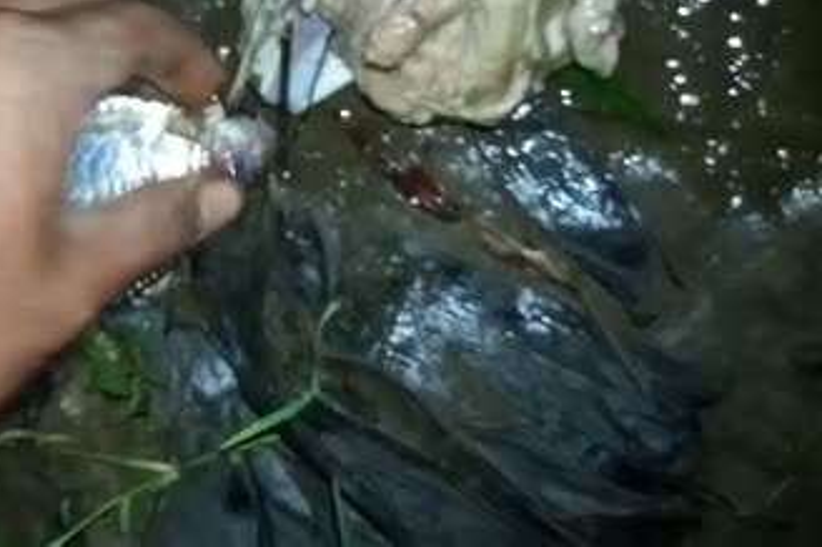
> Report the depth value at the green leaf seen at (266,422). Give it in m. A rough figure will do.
0.94
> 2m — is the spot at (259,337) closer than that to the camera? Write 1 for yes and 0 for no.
1
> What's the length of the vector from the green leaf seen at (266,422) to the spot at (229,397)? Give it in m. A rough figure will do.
0.06
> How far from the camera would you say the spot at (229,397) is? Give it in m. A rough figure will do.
1.00
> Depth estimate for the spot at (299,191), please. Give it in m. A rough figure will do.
1.01
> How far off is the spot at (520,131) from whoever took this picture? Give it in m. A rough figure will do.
0.99
